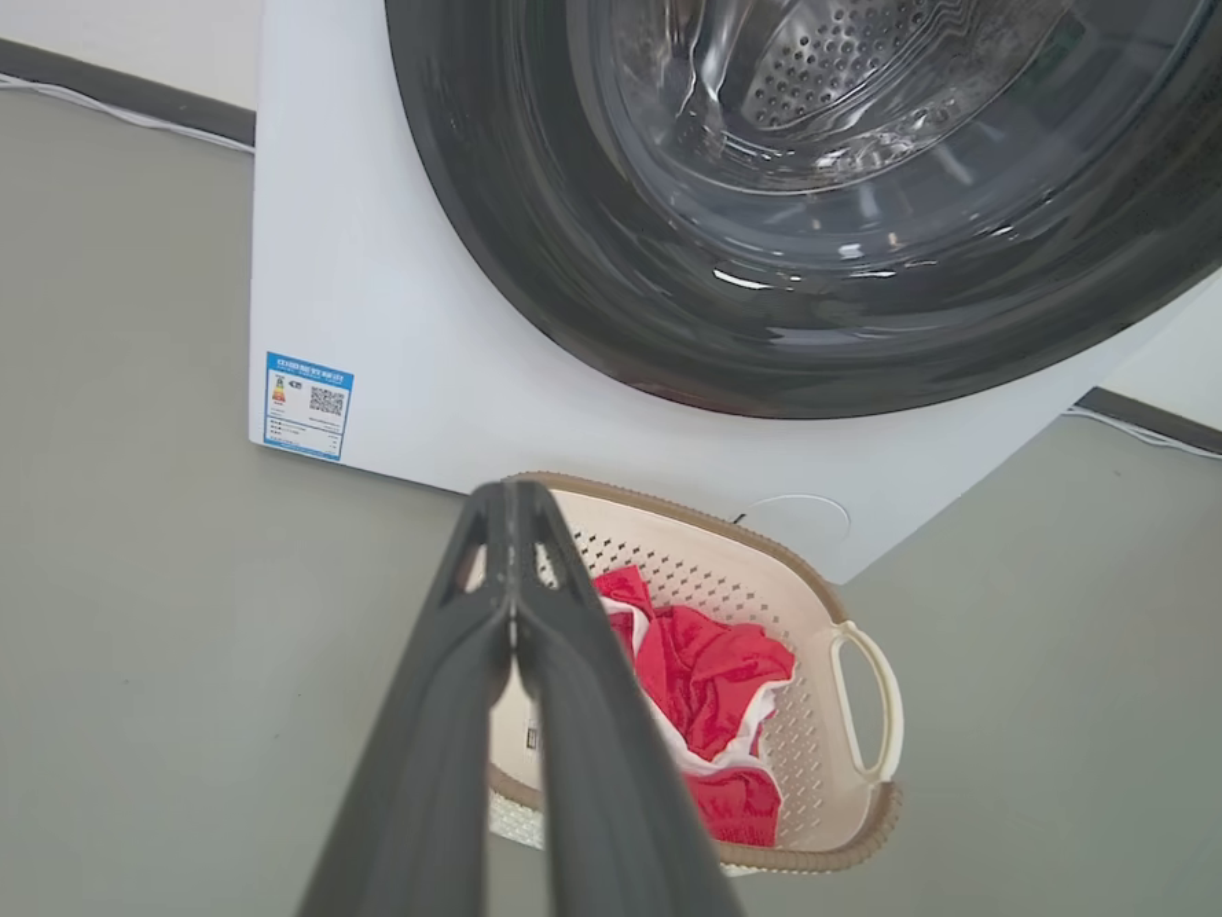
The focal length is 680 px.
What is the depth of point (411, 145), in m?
0.41
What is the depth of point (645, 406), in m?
0.54
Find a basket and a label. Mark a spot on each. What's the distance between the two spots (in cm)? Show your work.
Basket: at (715, 568), depth ~ 56.8 cm
Label: at (305, 385), depth ~ 57.0 cm
Difference across the image ~ 37.5 cm
Depth difference = 57.0 - 56.8 = 0.2 cm
Straight-line distance = sqrt(difference across the image**2 + depth difference**2) = sqrt(37.5**2 + 0.2**2) = 37.5 cm
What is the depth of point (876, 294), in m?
0.45
